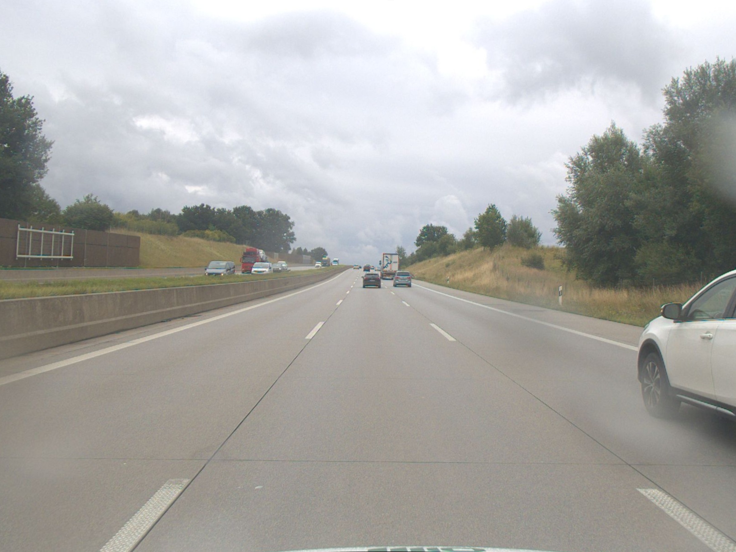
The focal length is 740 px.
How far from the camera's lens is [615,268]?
182ft

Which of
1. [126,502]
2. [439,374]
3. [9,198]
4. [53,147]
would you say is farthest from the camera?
[53,147]

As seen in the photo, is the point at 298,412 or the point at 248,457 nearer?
the point at 248,457

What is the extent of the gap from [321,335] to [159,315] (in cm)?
676

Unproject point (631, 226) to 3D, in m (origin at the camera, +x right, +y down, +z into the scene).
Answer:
(19.17, -3.44, 53.50)

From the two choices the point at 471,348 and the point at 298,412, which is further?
the point at 471,348

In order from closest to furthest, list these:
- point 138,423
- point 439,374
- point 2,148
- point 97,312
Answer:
point 138,423 → point 439,374 → point 97,312 → point 2,148

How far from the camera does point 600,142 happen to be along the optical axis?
5777cm

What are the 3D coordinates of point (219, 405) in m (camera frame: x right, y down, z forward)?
(-1.71, 1.43, 8.62)

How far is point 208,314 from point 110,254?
54009 millimetres

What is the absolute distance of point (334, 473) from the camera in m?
5.78

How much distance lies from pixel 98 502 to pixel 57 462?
3.70 ft

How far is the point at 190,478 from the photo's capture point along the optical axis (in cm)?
552

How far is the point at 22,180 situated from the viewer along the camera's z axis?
59.8 meters

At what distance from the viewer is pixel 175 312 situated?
80.4ft

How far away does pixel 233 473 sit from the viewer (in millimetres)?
5725

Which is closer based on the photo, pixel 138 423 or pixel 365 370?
pixel 138 423

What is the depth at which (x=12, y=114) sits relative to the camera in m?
62.5

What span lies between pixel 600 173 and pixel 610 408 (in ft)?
171

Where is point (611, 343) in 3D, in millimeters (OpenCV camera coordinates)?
(5770, 1518, 17466)

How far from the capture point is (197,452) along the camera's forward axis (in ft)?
20.9

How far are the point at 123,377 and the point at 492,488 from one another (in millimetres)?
7073

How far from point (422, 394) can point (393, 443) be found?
9.13 ft
